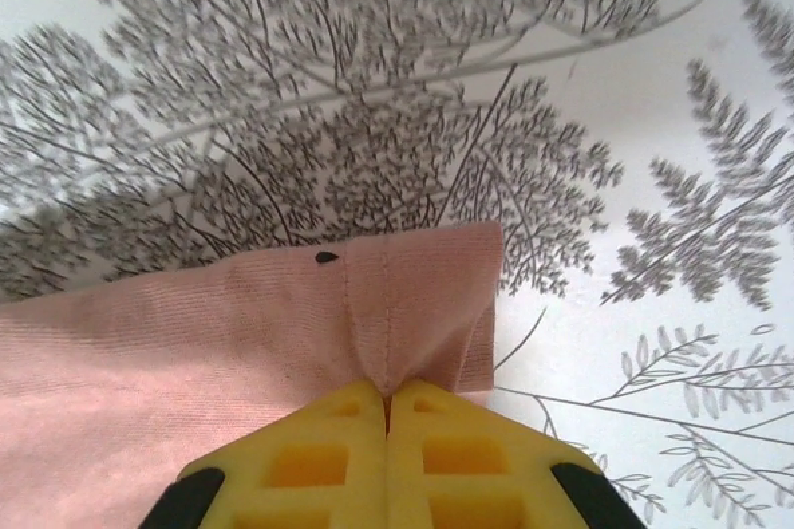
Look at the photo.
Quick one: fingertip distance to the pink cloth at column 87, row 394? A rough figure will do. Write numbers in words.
three inches
